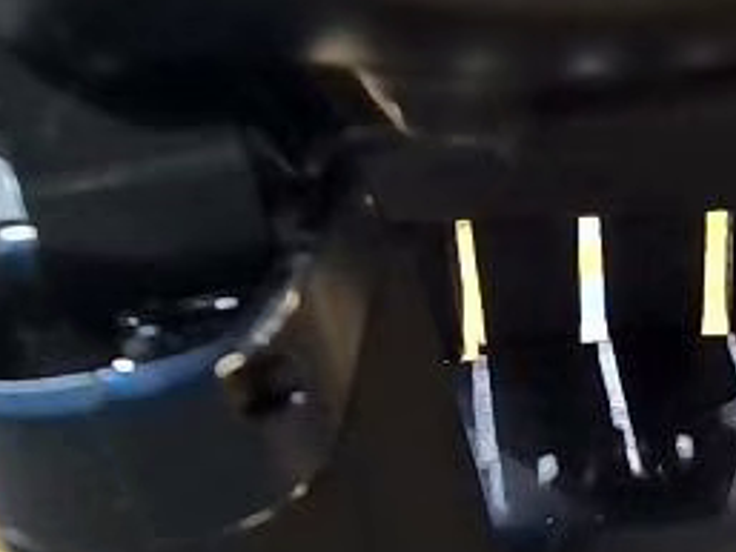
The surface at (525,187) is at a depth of 3 inches.
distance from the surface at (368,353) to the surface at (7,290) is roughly 1 inch
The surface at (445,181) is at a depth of 3 inches.
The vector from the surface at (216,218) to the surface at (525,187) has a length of 1 inch.
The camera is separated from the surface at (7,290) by 3 inches.
